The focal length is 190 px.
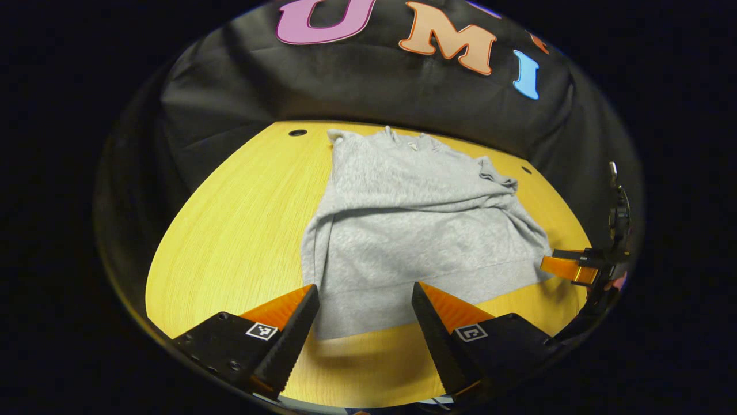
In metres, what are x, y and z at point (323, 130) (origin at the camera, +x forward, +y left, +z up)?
(0.469, 0.129, 0.264)

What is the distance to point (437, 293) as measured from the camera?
12.1 centimetres

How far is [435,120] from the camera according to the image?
49.1 cm

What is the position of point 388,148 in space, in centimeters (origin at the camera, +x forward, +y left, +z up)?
(39.4, -4.5, 16.4)

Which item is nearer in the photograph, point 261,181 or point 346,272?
point 346,272

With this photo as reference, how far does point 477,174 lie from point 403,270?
0.317 meters

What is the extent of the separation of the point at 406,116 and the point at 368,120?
12.1cm

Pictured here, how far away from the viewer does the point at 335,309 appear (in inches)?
6.13

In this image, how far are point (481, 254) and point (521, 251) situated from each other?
0.098 m

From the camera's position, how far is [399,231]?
9.20 inches

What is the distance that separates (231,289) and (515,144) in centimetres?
91.9

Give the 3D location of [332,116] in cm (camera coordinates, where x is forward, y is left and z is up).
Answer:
(50.4, 11.4, 34.2)

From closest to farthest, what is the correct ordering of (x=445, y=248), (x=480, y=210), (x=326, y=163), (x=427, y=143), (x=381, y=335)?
(x=381, y=335)
(x=445, y=248)
(x=480, y=210)
(x=326, y=163)
(x=427, y=143)

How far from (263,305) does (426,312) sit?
11.0 centimetres

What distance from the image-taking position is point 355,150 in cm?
29.3

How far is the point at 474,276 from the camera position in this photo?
0.189 metres

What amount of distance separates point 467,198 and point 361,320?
25.3cm

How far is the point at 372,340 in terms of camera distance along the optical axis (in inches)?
5.40

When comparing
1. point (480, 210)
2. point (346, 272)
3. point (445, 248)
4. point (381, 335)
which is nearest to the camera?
point (381, 335)

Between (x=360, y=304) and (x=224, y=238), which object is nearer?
(x=360, y=304)

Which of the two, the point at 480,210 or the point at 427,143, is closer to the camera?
the point at 480,210

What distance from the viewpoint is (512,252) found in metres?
0.215

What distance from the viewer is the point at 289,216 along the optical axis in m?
0.237
